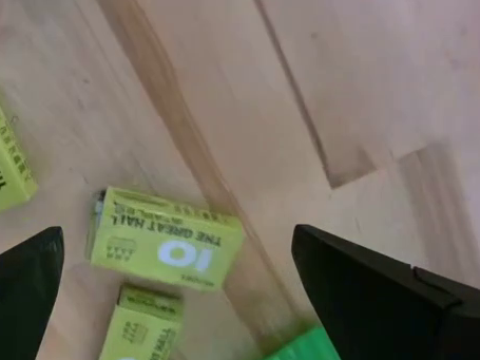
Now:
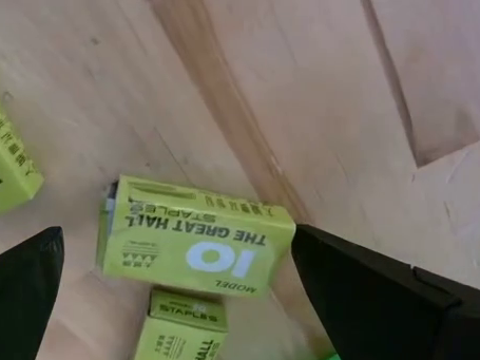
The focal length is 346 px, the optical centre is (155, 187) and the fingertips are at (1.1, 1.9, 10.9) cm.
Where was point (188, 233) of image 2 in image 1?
[160, 232]
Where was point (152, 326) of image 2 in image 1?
[120, 314]
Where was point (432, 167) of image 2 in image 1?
[342, 189]
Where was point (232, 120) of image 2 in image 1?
[190, 148]
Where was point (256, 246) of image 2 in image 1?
[214, 246]
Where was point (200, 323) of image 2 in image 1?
[161, 314]
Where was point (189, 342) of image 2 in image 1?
[151, 330]
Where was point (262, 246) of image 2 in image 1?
[218, 246]
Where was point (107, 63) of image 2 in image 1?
[94, 98]
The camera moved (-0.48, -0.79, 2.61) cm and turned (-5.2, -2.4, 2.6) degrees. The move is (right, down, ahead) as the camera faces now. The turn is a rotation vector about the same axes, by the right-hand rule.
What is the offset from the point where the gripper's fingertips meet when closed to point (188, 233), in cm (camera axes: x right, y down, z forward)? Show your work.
Same point in image 1: (160, 232)
Lens distortion: small
Corrected for the turn = (160, 232) rotated by (5.2, 2.4, -2.6) degrees = (176, 200)
Parallax in y = 200 − 233 = -33 px
Pixels from centre = 200 − 187 = 13 px
Depth = (focal length × move down − pixels from centre × move ahead) / parallax = (346 × (-0.79) − 13 × 2.61) / (-33) = (-273.34 − 33.93) / (-33) = -307.27 / (-33) = 9.3 cm
Right of the camera = (x − centre x) × depth / focal length = (188 − 155) × 9.3 / 346 = 0.9 cm
Down from the camera = (y − centre y) × depth / focal length = (233 − 187) × 9.3 / 346 = 1.2 cm
From the fingertips = (right, down, depth) − fingertips = (0.9, 1.2, 9.3) − (1.1, 1.9, 10.9) = (-0.2, -0.7, -1.6) cm
Would closing now pinch that exact spot? maybe
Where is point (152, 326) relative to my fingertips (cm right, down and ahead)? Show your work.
Same point in image 1: (120, 314)
Lens distortion: small
Corrected for the turn = (120, 314) rotated by (5.2, 2.4, -2.6) degrees = (140, 280)
Parallax in y = 280 − 326 = -46 px
Pixels from centre = 280 − 187 = 93 px
Depth = (focal length × move down − pixels from centre × move ahead) / parallax = (346 × (-0.79) − 93 × 2.61) / (-46) = (-273.34 − 242.73) / (-46) = -516.07 / (-46) = 11.2 cm
Right of the camera = (x − centre x) × depth / focal length = (152 − 155) × 11.2 / 346 = -0.1 cm
Down from the camera = (y − centre y) × depth / focal length = (326 − 187) × 11.2 / 346 = 4.5 cm
From the fingertips = (right, down, depth) − fingertips = (-0.1, 4.5, 11.2) − (1.1, 1.9, 10.9) = (-1.2, 2.6, 0.3) cm
Would closing now pinch that exact spot? no
